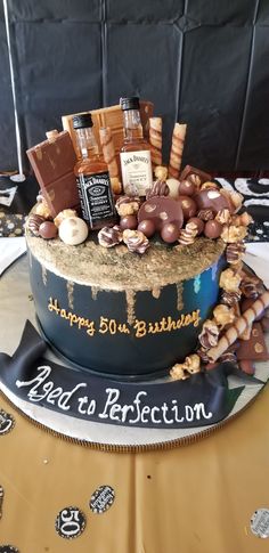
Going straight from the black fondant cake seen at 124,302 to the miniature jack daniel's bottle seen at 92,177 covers 121 mm.
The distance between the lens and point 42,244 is 742 mm.
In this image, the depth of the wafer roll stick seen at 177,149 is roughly 789 mm.
